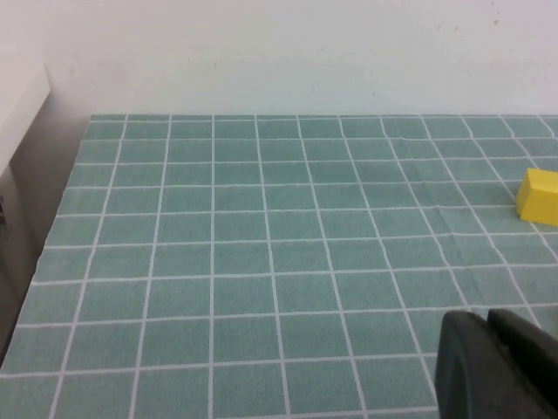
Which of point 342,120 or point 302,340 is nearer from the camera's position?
point 302,340

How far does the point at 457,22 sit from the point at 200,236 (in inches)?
14.95

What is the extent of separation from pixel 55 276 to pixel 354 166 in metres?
0.314

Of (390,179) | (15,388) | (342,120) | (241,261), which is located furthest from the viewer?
(342,120)

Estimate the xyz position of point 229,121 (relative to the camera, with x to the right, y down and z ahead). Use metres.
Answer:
(-0.062, -0.114, 0.636)

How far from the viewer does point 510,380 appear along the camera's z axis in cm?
8.5

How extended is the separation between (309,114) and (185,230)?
0.260 meters

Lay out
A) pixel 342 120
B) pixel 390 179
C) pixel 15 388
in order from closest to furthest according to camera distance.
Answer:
pixel 15 388 → pixel 390 179 → pixel 342 120

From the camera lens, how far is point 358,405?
1.139ft

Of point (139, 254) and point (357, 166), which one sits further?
point (357, 166)

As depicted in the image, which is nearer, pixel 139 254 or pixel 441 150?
pixel 139 254

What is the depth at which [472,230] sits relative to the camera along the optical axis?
49.3 cm

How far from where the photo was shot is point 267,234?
1.563ft

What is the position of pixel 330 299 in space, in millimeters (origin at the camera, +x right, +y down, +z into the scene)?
(38, 66, 418)

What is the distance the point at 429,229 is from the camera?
19.41 inches

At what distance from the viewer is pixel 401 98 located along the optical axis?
0.656 m

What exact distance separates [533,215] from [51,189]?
576mm

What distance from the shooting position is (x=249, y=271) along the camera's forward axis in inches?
17.27

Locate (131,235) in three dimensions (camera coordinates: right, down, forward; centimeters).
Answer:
(-13.2, 1.6, 46.7)

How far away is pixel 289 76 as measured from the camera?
2.051 feet

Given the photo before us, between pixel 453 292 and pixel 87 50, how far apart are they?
456 mm

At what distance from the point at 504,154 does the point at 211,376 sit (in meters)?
0.425

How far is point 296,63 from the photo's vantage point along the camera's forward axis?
61.5 centimetres
